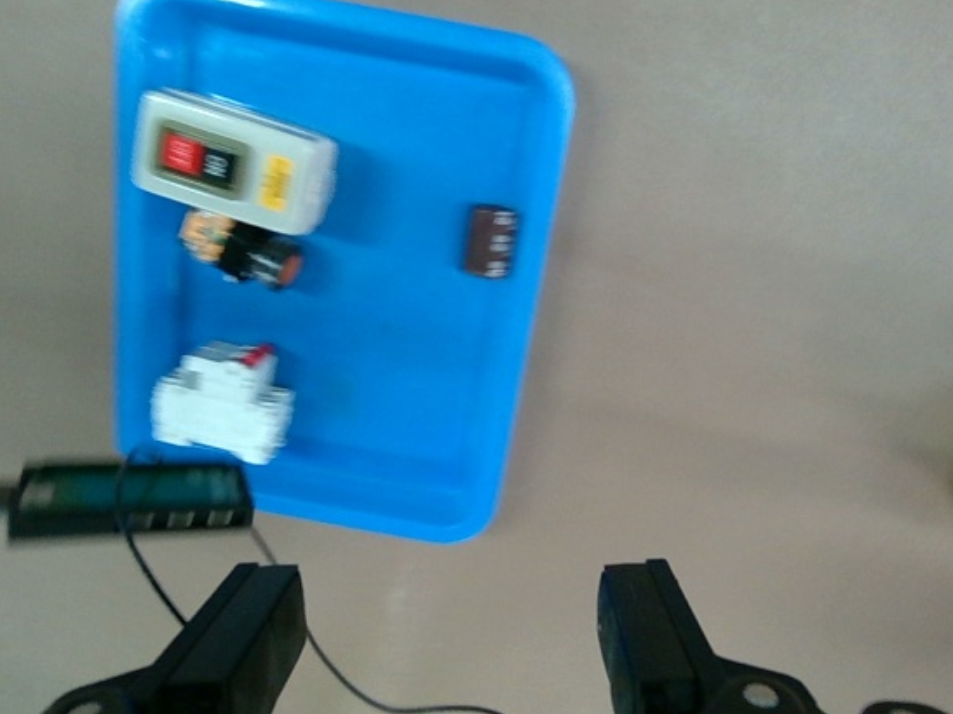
Can the hand, opened 10 centimetres, get around the blue tray seen at x=403, y=349?

no

How far is the blue tray seen at x=403, y=349 from where the picture was taken? Answer in a sentence.

Judging by eye, the blue tray seen at x=403, y=349 is 46.1 centimetres from the camera.

